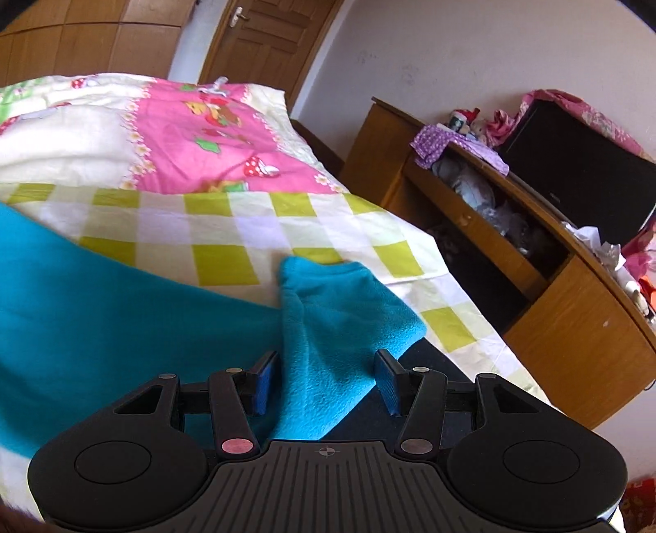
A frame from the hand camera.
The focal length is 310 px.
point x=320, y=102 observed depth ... 227 cm
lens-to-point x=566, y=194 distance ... 80 cm
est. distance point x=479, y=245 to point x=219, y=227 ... 68 cm
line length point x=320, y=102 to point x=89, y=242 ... 255 cm
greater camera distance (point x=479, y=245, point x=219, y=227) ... Point x=479, y=245
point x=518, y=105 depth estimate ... 100 cm
